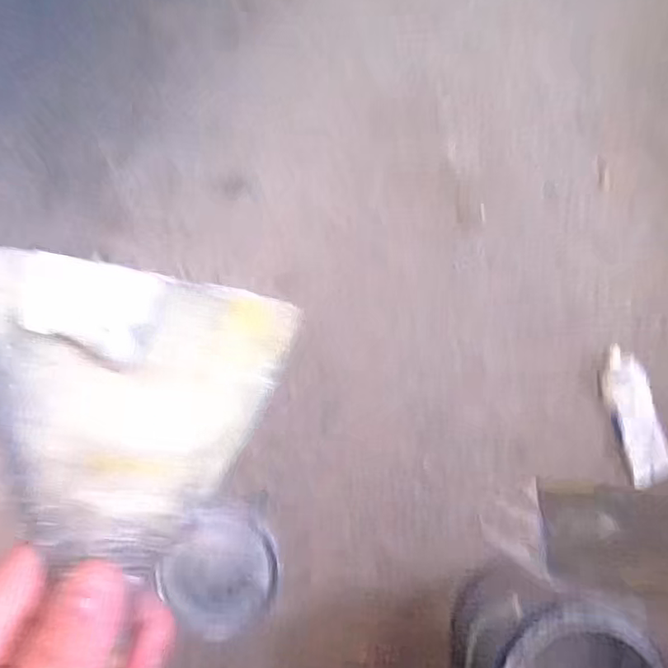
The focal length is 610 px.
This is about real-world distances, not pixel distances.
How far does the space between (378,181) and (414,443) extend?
0.296 meters

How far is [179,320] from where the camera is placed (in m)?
0.186

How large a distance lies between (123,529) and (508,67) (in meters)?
0.725

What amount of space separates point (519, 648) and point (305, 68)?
2.088 ft

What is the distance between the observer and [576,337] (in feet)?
2.330

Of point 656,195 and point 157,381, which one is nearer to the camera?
point 157,381

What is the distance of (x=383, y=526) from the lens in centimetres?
66.6

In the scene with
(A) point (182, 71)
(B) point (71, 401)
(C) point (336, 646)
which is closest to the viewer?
(B) point (71, 401)

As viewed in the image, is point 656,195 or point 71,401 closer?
point 71,401

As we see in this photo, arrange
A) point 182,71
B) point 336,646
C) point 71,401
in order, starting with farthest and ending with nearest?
point 182,71 > point 336,646 > point 71,401

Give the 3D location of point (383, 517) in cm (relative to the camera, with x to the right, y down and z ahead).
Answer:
(5.5, 20.3, 66.8)

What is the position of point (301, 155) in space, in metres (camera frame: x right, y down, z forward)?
(-0.038, -0.204, 0.706)

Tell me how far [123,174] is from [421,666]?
632 millimetres

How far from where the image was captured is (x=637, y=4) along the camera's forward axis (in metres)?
0.767

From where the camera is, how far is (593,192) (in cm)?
73.7

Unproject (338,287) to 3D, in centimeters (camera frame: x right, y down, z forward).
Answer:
(0.4, -5.2, 68.5)

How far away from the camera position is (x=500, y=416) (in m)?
0.695

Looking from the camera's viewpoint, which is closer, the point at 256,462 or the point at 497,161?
the point at 256,462

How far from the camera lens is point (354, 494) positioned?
0.671m

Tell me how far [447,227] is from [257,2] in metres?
0.354

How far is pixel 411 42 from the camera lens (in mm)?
725

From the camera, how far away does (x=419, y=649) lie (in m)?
0.641

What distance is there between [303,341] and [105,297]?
0.500m
